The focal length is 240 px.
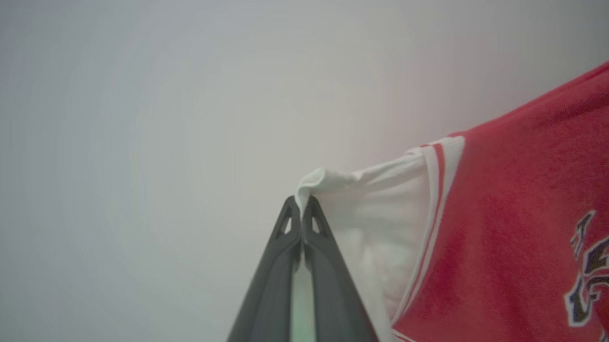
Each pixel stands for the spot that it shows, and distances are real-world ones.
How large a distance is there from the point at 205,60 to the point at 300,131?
0.368ft

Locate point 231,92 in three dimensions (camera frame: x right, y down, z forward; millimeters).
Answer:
(-70, -75, 228)

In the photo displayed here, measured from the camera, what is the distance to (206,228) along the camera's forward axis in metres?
0.246

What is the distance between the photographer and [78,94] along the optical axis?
229 millimetres

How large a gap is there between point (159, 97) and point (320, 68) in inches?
6.25

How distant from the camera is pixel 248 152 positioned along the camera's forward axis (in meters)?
0.235

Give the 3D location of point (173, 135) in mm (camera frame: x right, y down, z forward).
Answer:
(-131, -36, 235)

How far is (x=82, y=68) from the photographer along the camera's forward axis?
0.226 meters

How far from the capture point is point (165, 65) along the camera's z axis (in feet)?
0.740

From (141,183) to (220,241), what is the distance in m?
0.102

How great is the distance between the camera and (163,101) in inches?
9.08

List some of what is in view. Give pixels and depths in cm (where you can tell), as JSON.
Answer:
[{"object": "garment", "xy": [515, 228]}, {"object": "plain pale wall", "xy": [140, 142], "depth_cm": 23.6}]

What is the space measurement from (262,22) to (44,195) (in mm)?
291

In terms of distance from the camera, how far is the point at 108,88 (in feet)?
0.750

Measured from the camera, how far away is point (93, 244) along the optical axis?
0.809 ft
